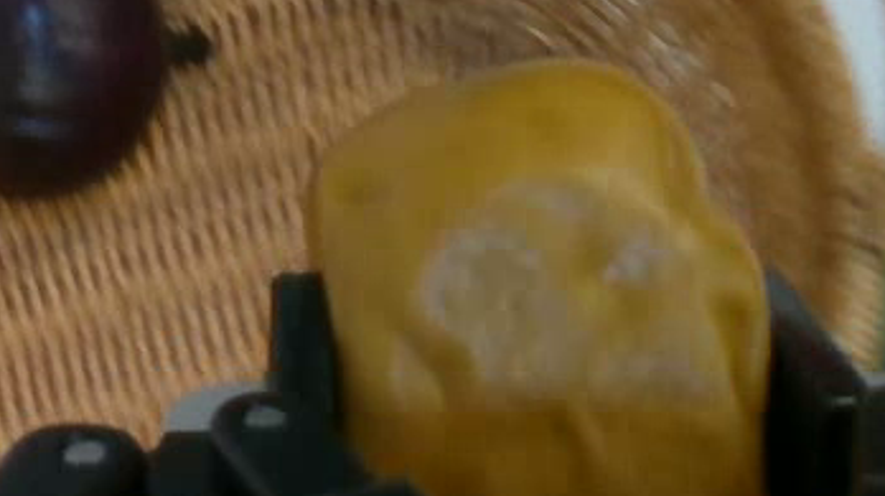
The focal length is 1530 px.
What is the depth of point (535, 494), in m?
0.15
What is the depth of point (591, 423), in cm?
15.0
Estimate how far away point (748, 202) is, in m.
0.37
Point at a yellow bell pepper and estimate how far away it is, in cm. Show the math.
Position in the image: (548, 329)
Endpoints: (341, 363), (767, 306)
Size in pixels = sqrt((767 - 341)^2 + (363 - 306)^2) = 430 px
True size ≈ 4.4 cm
Depth = focal length * true size / size in pixels = 1530 * 4.4 / 430 = 15.7 cm
